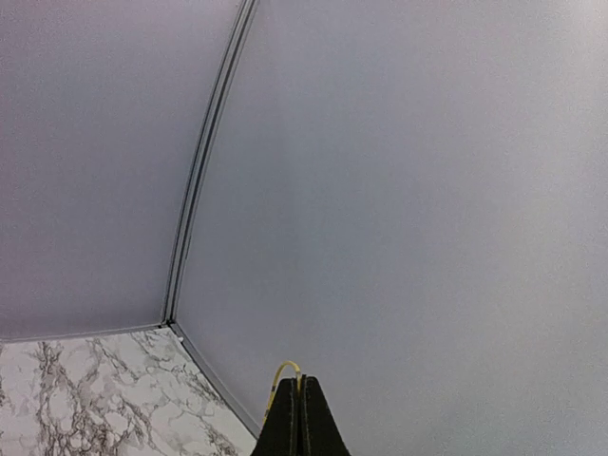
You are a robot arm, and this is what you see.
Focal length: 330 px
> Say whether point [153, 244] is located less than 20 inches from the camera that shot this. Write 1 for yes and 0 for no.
0
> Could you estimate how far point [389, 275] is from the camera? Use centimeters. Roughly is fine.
roughly 44 centimeters
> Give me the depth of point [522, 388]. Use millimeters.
roughly 298 millimeters
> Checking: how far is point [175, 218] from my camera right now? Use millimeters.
roughly 813 millimeters
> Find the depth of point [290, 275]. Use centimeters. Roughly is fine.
roughly 57 centimeters
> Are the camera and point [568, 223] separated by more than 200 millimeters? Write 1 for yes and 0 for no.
1
